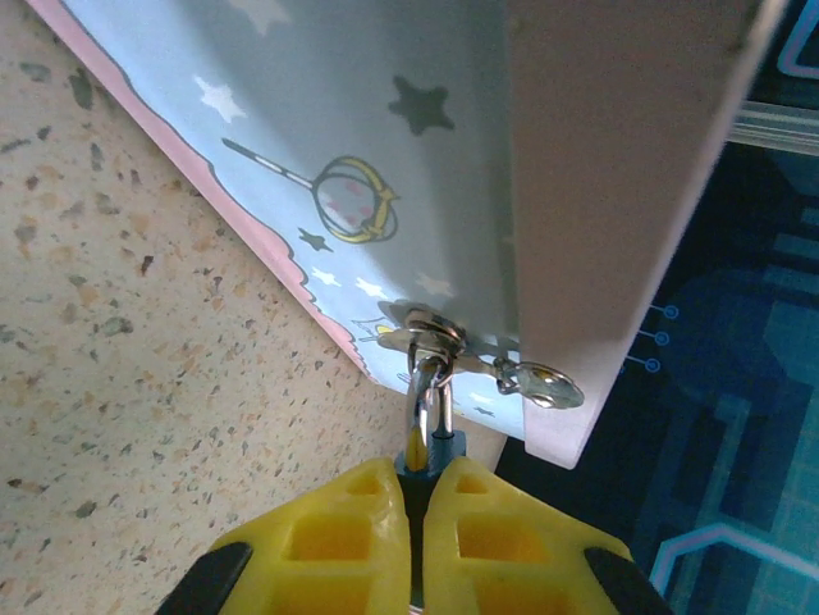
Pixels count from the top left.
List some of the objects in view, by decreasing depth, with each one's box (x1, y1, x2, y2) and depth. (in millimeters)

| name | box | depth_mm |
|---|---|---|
| dark blue mat | [498, 145, 819, 615] | 586 |
| silver metal hasp latch | [378, 309, 584, 472] | 100 |

